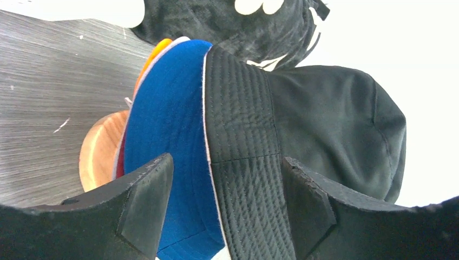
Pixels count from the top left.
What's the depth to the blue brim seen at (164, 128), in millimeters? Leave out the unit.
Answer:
184
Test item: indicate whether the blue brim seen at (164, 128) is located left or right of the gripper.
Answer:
left
